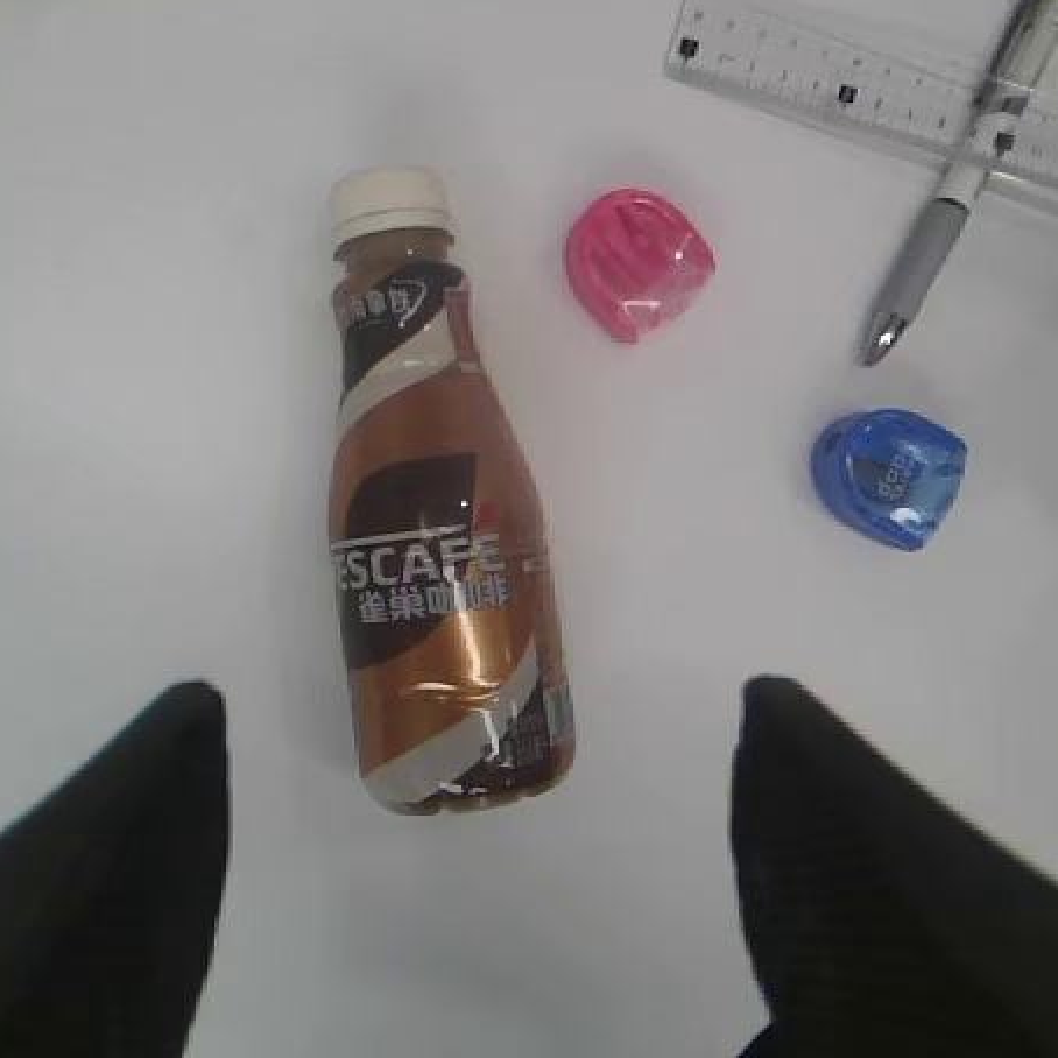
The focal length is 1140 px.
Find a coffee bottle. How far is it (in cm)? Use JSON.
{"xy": [441, 572], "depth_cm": 27.8}
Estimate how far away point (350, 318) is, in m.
0.299
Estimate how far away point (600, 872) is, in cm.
33.6
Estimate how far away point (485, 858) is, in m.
0.333
